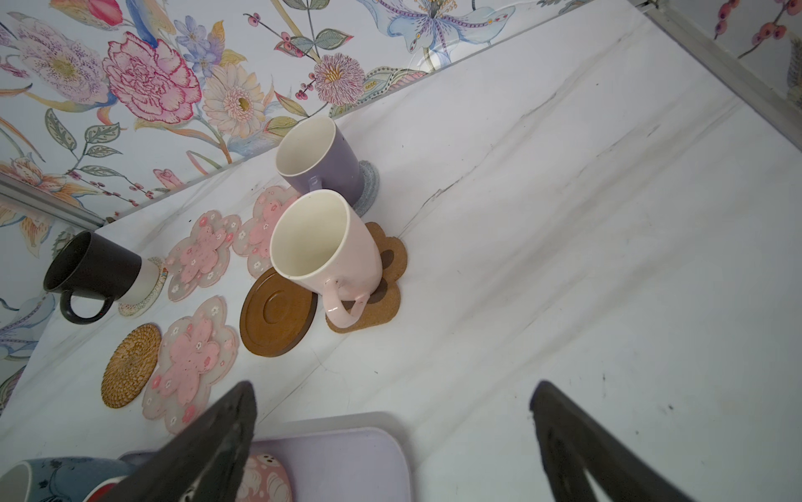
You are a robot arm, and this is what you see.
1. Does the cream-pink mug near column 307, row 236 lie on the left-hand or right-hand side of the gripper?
Left, that's it.
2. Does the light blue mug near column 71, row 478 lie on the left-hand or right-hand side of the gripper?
Left, that's it.
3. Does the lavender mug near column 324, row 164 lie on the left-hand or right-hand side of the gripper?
Left, that's it.
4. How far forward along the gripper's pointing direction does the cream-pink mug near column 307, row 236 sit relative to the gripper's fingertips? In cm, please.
Around 18.6 cm to go.
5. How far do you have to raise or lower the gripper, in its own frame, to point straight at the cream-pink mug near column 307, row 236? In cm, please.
Move 3.6 cm down.
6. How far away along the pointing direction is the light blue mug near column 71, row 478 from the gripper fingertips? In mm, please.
The light blue mug near column 71, row 478: 75 mm.
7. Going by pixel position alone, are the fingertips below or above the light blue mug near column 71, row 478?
In the 2D image, the fingertips are above the light blue mug near column 71, row 478.
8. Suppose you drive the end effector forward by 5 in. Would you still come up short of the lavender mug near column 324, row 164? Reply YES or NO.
YES
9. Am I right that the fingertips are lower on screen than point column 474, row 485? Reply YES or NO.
NO.
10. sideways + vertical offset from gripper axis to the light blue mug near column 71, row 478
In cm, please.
Shift 28.5 cm left and 20.9 cm down.
